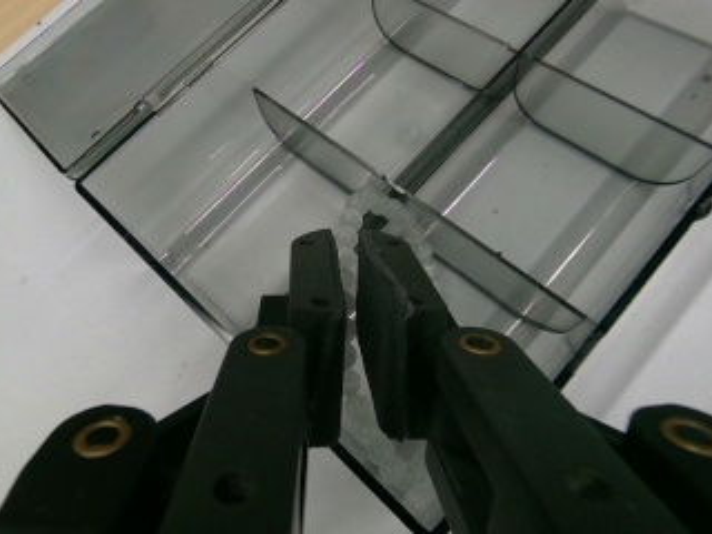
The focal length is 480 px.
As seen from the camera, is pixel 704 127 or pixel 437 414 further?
pixel 704 127

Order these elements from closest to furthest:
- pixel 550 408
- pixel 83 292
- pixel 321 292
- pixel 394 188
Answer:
pixel 550 408, pixel 321 292, pixel 394 188, pixel 83 292

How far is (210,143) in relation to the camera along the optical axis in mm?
174

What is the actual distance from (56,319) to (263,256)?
0.249ft

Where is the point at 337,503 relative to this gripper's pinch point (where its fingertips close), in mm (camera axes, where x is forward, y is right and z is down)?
(19, -5, 63)

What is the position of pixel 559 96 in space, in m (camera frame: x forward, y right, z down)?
(0.154, 0.062, -0.052)

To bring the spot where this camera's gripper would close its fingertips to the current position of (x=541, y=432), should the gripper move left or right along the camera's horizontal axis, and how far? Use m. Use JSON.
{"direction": "right", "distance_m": 0.022}

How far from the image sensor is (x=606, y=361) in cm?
14.0

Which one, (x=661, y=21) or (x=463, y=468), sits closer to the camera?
(x=463, y=468)

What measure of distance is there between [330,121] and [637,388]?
0.128m

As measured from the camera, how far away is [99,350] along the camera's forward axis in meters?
0.153

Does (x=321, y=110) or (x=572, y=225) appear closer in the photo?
(x=572, y=225)

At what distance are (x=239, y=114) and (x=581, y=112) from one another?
0.115 meters

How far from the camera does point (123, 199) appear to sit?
0.559ft

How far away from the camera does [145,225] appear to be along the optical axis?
166 mm

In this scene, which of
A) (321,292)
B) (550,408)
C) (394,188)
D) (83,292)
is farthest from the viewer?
(83,292)

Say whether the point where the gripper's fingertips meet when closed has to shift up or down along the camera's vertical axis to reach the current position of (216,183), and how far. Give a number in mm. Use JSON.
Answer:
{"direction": "up", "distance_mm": 32}

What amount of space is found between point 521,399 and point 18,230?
0.617ft

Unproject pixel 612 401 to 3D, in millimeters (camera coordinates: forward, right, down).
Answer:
(136, 69, 36)

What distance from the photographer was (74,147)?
0.602 ft

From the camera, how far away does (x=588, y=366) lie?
14.0cm

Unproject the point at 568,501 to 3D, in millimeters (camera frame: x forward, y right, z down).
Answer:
(49, 21, 23)

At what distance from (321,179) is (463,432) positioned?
0.118 m

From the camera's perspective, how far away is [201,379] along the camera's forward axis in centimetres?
14.7

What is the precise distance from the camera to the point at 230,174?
17.0cm

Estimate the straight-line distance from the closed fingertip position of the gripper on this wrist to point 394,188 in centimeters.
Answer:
3.6

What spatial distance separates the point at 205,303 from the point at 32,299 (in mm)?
67
